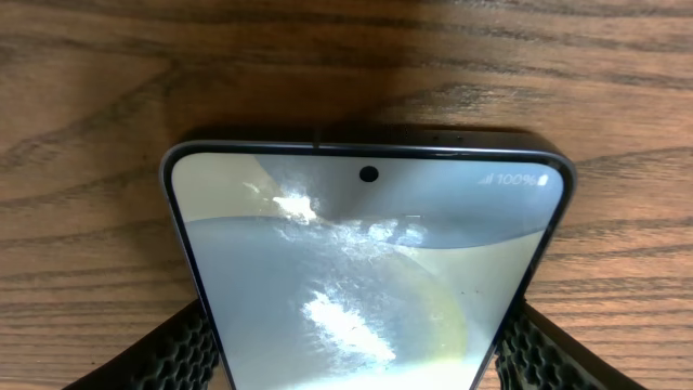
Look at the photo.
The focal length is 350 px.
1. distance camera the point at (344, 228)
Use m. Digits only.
0.068
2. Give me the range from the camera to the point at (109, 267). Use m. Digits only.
0.093
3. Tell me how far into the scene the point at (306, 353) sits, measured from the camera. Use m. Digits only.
0.093
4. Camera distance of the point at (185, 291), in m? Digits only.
0.097
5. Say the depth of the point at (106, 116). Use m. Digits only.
0.068
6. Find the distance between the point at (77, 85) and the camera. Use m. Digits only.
0.065
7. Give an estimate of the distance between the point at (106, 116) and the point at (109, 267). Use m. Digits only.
0.045
